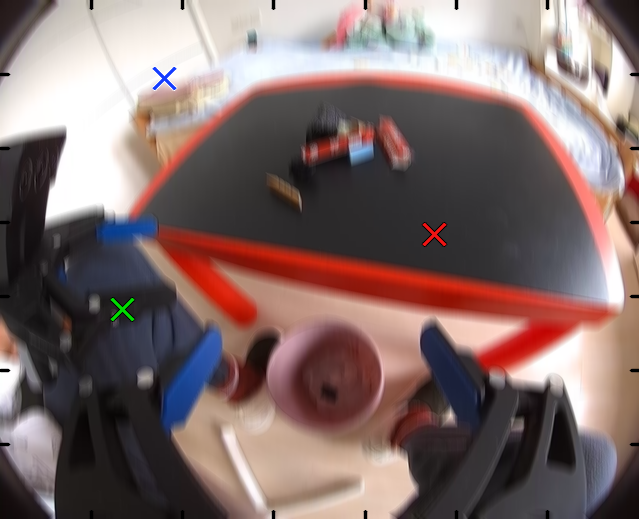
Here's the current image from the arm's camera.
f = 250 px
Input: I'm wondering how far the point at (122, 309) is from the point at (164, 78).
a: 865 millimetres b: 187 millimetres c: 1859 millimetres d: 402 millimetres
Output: c: 1859 millimetres
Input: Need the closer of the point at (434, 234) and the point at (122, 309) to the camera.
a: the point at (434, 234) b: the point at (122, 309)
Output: b: the point at (122, 309)
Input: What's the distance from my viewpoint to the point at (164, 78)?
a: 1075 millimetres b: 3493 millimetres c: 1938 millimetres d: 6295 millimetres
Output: a: 1075 millimetres
